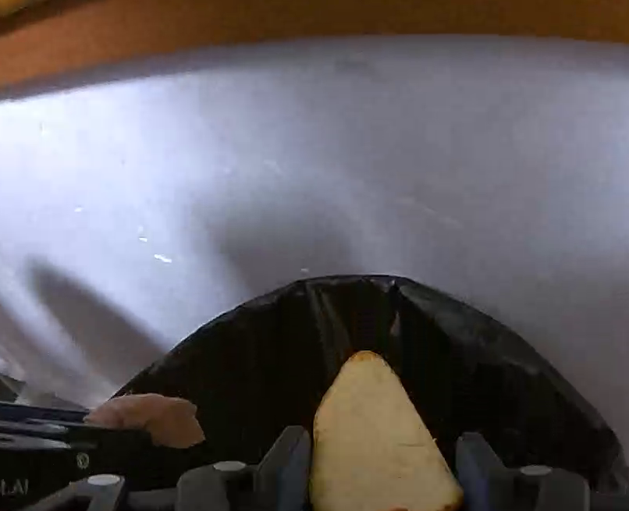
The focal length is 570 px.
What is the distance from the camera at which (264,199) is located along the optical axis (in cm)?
31.6

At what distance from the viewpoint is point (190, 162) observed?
0.317 meters

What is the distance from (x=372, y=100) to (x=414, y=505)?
0.176m

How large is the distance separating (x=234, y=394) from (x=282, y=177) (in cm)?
15.2

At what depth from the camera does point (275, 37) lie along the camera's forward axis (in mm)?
208

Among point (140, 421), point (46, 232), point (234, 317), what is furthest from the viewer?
point (46, 232)

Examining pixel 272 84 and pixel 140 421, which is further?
pixel 272 84

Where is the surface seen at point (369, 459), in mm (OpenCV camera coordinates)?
(12, 46, 126)

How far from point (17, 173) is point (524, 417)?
38.6 cm

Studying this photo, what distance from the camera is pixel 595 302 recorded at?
10.74 inches

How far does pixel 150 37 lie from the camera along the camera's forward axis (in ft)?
0.749

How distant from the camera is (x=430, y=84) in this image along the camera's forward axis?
0.224 metres

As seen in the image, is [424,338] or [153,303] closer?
[424,338]

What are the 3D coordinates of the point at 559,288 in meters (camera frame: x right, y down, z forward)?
(0.124, 0.015, 0.276)

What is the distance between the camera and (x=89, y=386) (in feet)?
2.386

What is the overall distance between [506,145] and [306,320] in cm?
16.9

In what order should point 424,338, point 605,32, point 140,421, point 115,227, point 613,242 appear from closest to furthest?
point 605,32 → point 140,421 → point 613,242 → point 424,338 → point 115,227

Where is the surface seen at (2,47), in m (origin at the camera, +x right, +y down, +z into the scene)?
(-0.169, -0.113, 0.266)

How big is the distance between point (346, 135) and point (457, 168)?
2.05 inches

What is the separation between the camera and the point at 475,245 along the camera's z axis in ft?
0.915

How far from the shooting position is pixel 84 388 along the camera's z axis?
74.7 cm

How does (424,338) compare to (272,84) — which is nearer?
(272,84)

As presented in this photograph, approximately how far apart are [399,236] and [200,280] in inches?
6.53
